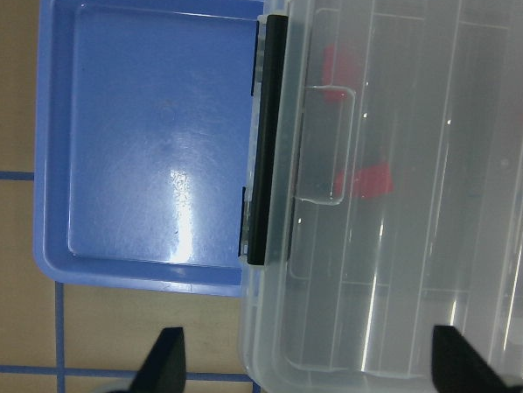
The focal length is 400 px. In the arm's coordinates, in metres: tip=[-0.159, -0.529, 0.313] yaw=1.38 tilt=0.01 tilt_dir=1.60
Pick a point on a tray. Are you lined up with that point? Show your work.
Tray: at (156, 149)
Spot straight below the gripper: (294, 241)
Error right in the picture ≈ -0.150 m
Error up in the picture ≈ 0.068 m
Picture right, in the arm's axes = (cos(yaw), sin(yaw)) = (cos(1.38), sin(1.38)) = (0.190, 0.982)
Picture up, in the arm's axes = (-sin(yaw), cos(yaw)) = (-0.982, 0.190)
Move = error right × picture right + error up × picture up = -0.150 × (0.190, 0.982) + 0.068 × (-0.982, 0.190) = (-0.095, -0.134) m
Target = tip + move = (-0.159, -0.529) + (-0.095, -0.134) = (-0.254, -0.663) m
Distance to move = √((-0.095)² + (-0.134)²) = 0.164 m
Lined up (within 0.02 m)? 0.164 ≥ 0.02, so no
